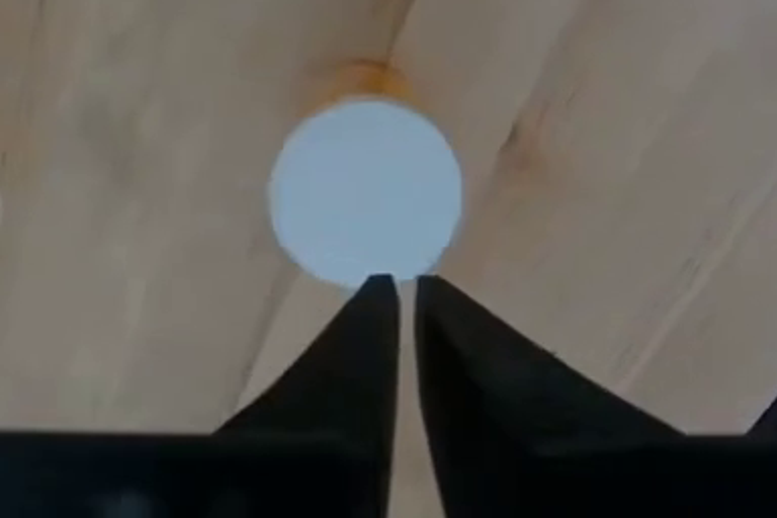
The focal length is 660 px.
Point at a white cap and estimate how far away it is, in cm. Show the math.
Location: (365, 199)
Endpoints: (305, 271), (426, 116)
Size in the image = sqrt((426 - 305)^2 + (271 - 116)^2) = 197 px
True size ≈ 4.5 cm
Distance from the camera = focal length * true size / size in the image = 660 * 4.5 / 197 = 15.1 cm
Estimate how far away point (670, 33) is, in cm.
20.0
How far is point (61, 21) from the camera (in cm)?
19.7
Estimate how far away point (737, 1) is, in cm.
19.6
